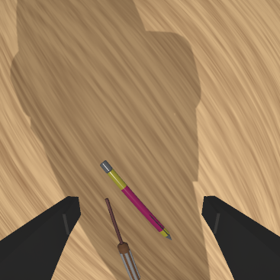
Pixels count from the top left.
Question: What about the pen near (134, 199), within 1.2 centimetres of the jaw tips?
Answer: No.

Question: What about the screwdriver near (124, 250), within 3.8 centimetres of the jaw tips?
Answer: No.

